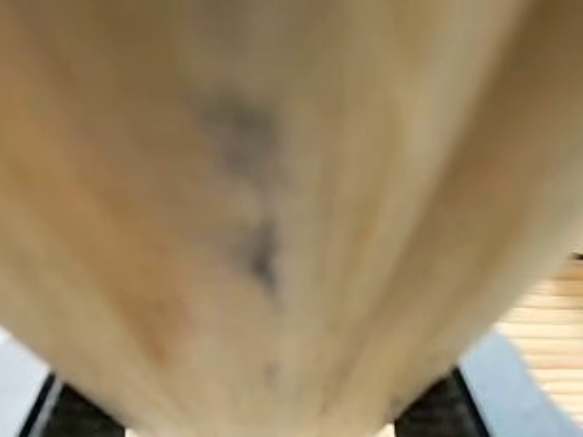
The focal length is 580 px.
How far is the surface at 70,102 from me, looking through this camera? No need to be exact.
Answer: approximately 0.04 m
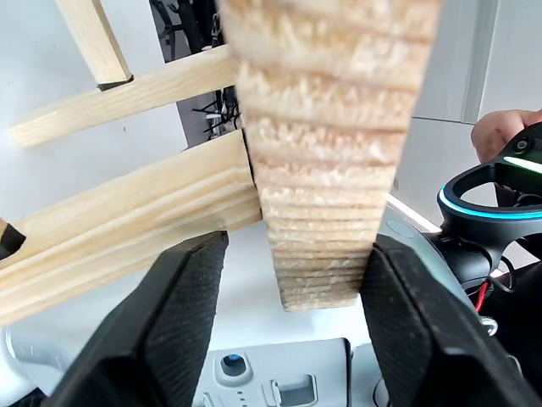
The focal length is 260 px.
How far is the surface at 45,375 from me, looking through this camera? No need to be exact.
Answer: approximately 0.17 m
